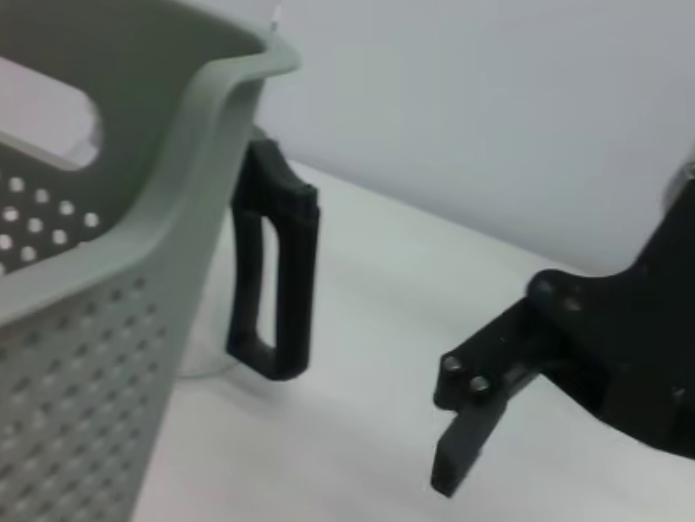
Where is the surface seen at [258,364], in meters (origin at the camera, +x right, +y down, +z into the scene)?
(-0.040, 0.047, 0.472)

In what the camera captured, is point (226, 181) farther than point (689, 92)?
No

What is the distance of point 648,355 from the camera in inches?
12.67

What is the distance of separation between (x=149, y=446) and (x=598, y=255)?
0.606 m

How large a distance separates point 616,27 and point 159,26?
0.560 metres

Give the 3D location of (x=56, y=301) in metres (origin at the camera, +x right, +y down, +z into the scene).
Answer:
(-0.057, 0.008, 0.203)

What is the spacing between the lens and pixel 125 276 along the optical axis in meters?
0.228

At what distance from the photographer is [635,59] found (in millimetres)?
785

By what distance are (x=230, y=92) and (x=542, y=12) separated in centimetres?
61.9

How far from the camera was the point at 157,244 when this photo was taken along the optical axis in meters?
0.216

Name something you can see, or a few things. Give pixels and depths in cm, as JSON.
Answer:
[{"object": "plain pale wall", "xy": [564, 12], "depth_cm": 79.1}]

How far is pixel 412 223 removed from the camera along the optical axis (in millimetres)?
809

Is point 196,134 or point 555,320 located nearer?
point 196,134

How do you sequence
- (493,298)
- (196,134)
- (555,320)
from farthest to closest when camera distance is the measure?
(493,298) → (555,320) → (196,134)

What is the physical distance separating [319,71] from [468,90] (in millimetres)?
127

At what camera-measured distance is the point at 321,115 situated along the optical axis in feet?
2.869

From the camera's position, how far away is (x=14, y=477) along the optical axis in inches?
8.48

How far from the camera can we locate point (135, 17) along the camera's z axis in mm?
302
